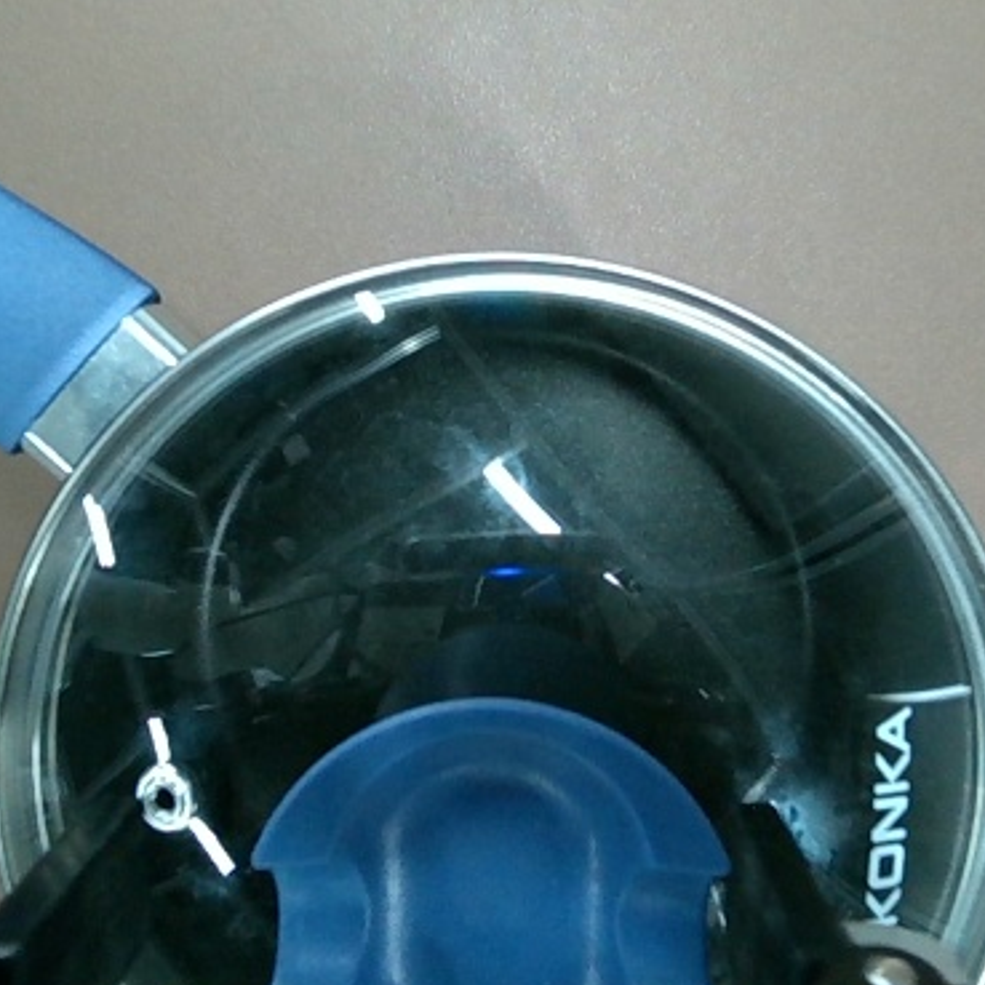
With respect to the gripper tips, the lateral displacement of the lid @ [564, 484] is 0.021 m to the right.
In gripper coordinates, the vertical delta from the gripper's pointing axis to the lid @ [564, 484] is 0.052 m up.
